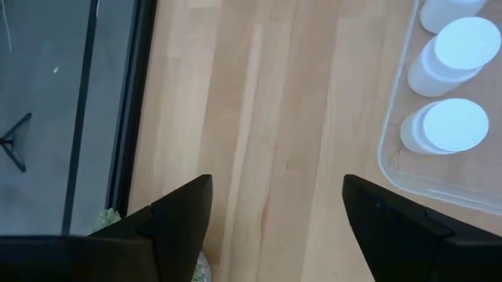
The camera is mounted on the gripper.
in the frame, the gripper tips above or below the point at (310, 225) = above
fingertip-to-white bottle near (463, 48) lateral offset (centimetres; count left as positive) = -13
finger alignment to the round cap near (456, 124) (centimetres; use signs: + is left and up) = -12, 1
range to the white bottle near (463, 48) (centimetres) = 17
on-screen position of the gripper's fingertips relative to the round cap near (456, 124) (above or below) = below
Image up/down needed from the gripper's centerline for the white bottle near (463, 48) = up
